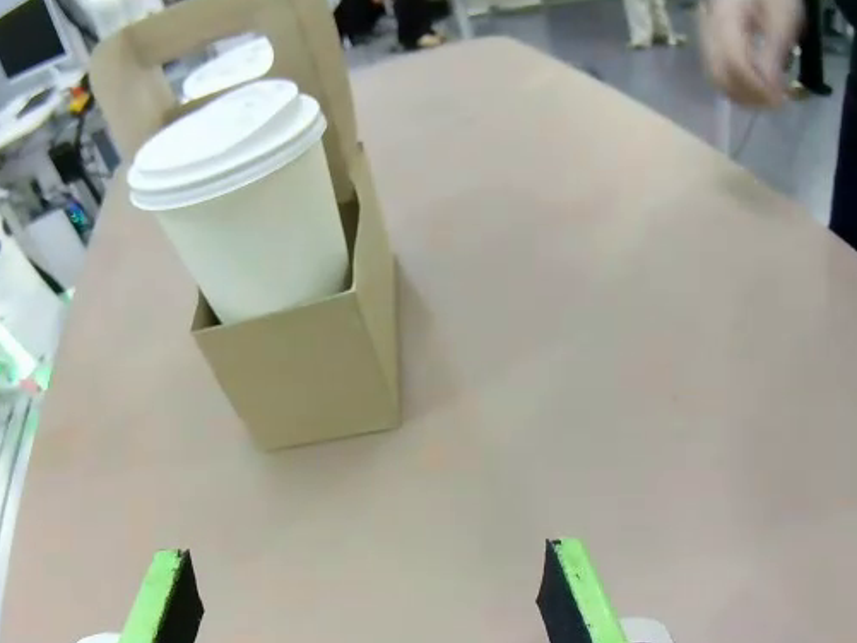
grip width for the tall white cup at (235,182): 8 cm
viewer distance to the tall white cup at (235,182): 23 cm
